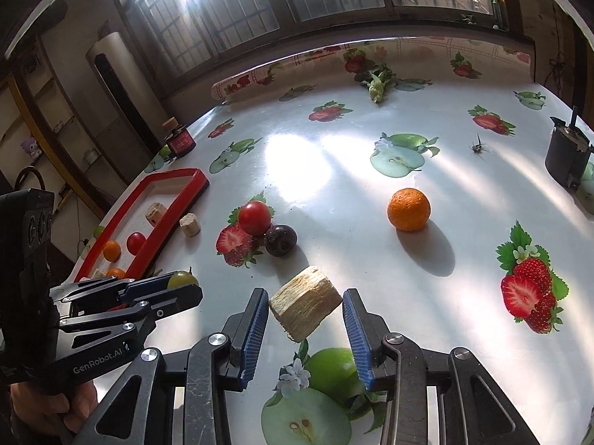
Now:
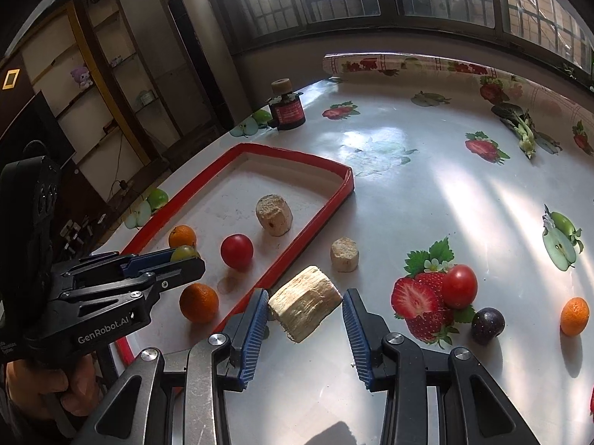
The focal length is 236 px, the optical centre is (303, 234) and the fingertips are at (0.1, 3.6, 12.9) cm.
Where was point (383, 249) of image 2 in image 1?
[218, 214]
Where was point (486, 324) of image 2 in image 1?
[269, 237]
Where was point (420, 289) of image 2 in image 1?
[236, 231]
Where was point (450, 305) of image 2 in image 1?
[253, 234]
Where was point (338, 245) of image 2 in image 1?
[183, 219]
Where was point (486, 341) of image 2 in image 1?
[284, 253]
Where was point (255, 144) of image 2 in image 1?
[153, 174]
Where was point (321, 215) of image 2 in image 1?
[175, 205]
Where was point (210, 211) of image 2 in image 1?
[129, 229]
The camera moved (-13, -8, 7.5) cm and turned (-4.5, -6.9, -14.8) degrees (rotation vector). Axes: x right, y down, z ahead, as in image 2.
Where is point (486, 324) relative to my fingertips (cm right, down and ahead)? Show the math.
Same point in image 1: (269, 237)
Lens distortion: too large to triangulate
Depth by eye ≈ 11.8 cm
Right of the camera ≈ 12.7 cm
Down from the camera ≈ 6.3 cm
Offset = (right, down, depth) - fingertips = (12.7, 6.3, 11.8) - (0.1, 3.6, 12.9) = (12.6, 2.7, -1.1) cm
Between the fingers? no
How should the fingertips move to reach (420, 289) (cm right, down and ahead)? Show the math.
Same point in image 1: (236, 231)
Lens distortion: too large to triangulate
Depth by eye ≈ 17.0 cm
Right of the camera ≈ 9.4 cm
Down from the camera ≈ 4.5 cm
Offset = (right, down, depth) - fingertips = (9.4, 4.5, 17.0) - (0.1, 3.6, 12.9) = (9.3, 0.9, 4.1) cm
Between the fingers? no
